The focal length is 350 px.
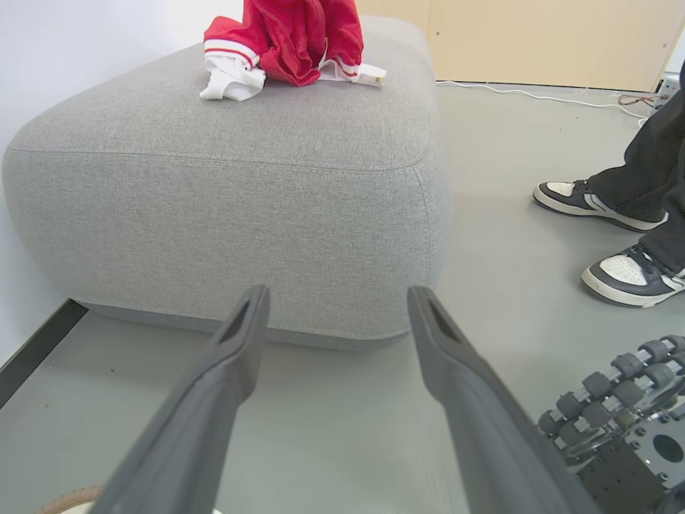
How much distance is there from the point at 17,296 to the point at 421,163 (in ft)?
1.919

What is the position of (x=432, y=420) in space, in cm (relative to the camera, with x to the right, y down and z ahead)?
(11.9, 21.8, 46.8)

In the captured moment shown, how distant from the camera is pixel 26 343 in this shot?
51.4 centimetres

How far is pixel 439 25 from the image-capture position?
1.650m

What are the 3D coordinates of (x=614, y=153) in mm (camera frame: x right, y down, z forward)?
(918, -350, 1138)

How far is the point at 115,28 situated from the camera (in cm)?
56.6

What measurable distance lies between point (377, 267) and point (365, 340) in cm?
12.5

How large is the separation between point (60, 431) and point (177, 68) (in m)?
0.523

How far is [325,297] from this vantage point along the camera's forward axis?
1.277 ft

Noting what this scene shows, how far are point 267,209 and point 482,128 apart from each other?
1226 mm

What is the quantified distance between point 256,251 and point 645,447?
15.09 inches

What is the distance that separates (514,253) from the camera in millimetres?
740

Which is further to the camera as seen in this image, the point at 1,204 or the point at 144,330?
the point at 144,330

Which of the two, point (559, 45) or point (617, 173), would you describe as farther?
point (559, 45)

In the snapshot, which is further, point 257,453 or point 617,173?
point 617,173

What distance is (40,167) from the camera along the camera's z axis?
0.368m

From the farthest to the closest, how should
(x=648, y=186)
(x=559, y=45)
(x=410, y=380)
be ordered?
(x=559, y=45), (x=648, y=186), (x=410, y=380)

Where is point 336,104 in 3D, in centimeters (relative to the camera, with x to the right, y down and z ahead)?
(-0.6, -16.4, 37.1)

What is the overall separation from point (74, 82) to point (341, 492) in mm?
690

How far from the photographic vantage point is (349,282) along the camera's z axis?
1.210 feet

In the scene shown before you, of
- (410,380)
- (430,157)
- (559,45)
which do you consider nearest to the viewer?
(430,157)

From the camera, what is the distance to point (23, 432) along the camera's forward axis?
0.455 meters

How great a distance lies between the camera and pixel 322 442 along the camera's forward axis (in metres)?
0.449
